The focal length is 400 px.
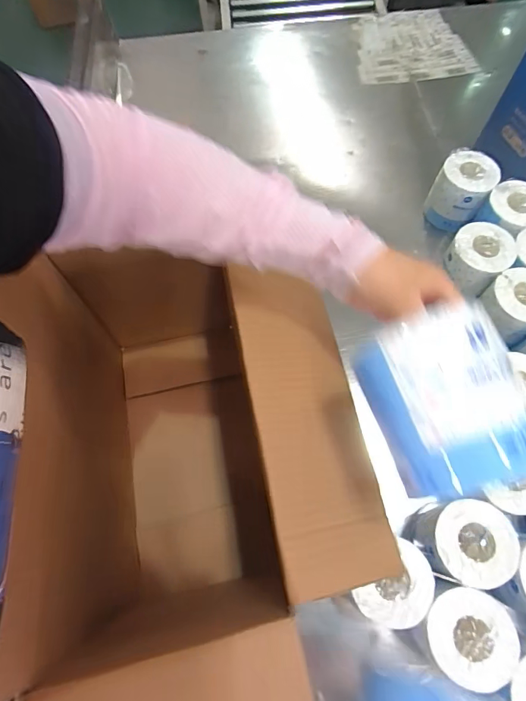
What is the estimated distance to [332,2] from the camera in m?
1.568

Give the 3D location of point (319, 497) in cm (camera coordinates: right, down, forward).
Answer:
(4.7, 12.2, 33.5)

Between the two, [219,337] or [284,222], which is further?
[219,337]

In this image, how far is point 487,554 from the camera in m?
0.486

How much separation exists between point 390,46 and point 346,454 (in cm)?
112.1

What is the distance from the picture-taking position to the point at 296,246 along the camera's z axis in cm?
32.5

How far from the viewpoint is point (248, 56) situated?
3.344 feet

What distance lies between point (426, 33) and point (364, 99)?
0.900 ft

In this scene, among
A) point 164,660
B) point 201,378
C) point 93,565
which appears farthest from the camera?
point 201,378

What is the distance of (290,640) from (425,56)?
1241mm

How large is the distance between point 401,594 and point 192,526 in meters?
0.299

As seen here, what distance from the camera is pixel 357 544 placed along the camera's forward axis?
32.4 centimetres

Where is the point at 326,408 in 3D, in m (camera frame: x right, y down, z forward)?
(0.059, 0.054, 0.374)

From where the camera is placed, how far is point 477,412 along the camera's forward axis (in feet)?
0.803

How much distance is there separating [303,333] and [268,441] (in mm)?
123

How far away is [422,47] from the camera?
1014 millimetres

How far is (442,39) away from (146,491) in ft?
4.170

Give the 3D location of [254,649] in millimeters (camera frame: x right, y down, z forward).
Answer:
(-6, 209, 283)

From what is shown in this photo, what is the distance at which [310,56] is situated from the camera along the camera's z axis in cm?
102.7

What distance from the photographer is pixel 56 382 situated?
533 millimetres

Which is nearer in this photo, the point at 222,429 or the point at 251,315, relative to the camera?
the point at 251,315

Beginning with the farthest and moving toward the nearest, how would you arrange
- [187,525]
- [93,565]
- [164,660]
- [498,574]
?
[187,525]
[93,565]
[498,574]
[164,660]

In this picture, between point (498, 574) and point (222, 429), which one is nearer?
point (498, 574)
